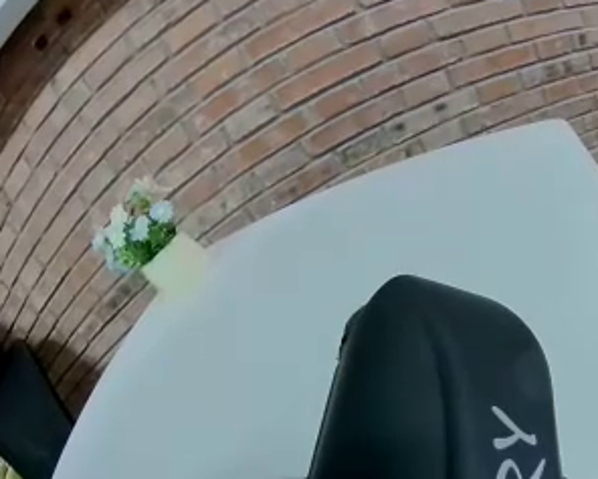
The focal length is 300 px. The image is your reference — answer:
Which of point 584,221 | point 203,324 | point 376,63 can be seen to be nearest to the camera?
point 584,221

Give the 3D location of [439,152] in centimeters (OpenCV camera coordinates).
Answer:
(17.0, -12.1, 37.8)

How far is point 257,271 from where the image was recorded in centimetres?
40.7

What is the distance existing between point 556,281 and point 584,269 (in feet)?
0.06

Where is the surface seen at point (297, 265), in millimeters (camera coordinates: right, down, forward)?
(-2, 28, 345)

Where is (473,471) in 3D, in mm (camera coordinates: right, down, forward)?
(43, 62, 56)

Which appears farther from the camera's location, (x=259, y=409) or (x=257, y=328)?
(x=257, y=328)

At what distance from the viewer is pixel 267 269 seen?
390 millimetres

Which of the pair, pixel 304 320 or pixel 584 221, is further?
pixel 304 320

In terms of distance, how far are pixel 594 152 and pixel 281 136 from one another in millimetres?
886

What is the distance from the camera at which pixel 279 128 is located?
72.2 cm

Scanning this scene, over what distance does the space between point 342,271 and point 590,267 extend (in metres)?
0.20

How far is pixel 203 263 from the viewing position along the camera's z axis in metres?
0.59

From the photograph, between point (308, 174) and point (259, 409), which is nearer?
point (259, 409)

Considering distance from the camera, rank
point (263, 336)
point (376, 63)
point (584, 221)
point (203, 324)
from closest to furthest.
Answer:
point (584, 221) → point (263, 336) → point (203, 324) → point (376, 63)

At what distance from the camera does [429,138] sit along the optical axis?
0.71m

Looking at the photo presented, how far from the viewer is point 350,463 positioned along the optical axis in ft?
0.25

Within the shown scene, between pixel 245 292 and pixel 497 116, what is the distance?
2.365ft

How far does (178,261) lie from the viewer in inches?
21.49

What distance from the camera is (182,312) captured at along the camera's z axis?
1.620ft

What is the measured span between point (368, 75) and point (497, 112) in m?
0.33

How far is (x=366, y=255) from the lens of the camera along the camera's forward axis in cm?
27.2

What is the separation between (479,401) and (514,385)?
0.052 feet
